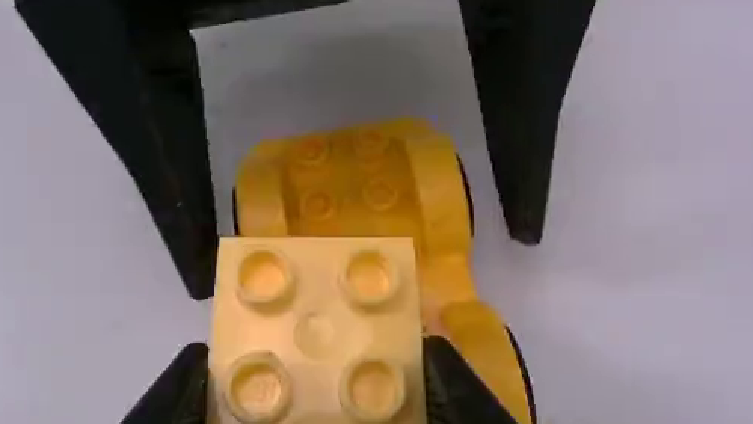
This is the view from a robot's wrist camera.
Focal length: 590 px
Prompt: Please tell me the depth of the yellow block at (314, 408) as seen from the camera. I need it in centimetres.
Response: I'd say 8.6 centimetres.

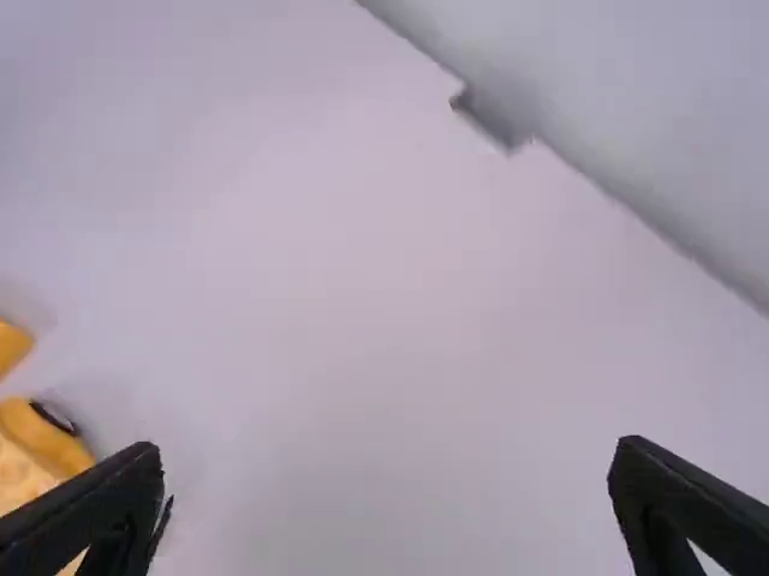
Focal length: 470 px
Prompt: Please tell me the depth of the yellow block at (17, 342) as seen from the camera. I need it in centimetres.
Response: I'd say 24.2 centimetres.

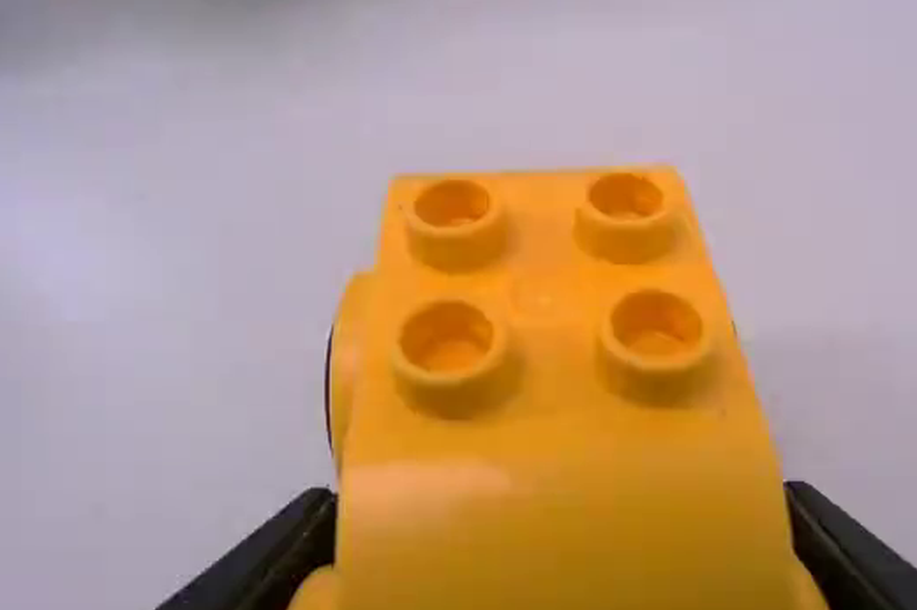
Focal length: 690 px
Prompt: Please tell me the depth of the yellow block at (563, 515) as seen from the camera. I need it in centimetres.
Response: I'd say 5.9 centimetres.

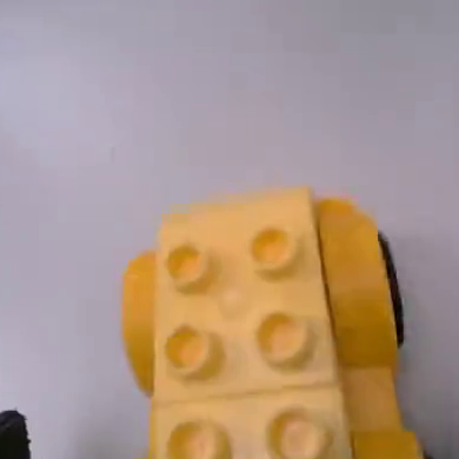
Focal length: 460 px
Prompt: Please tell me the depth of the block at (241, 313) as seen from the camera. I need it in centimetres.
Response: I'd say 8.3 centimetres.

